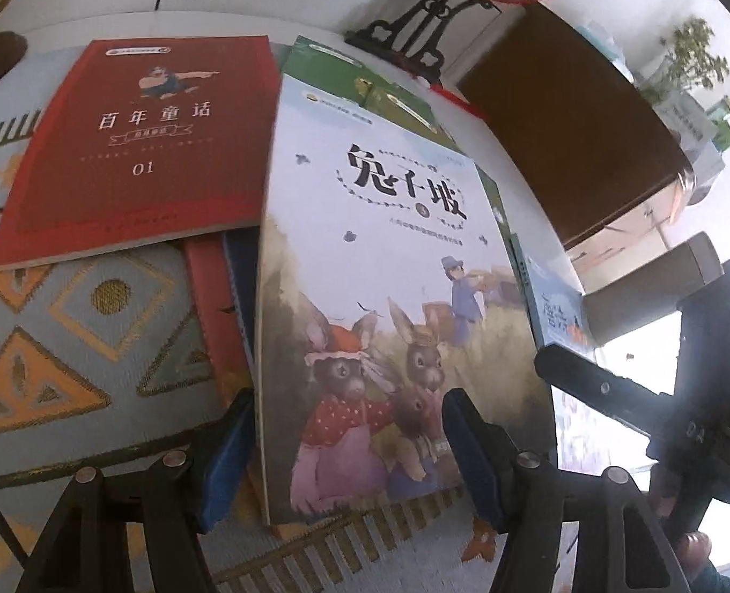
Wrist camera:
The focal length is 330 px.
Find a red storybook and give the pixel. (141,149)
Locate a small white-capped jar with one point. I don't see any small white-capped jar in this image.
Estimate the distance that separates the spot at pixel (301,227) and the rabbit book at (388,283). 4.3 cm.
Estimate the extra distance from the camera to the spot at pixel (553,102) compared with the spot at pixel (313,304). 26.6 cm.
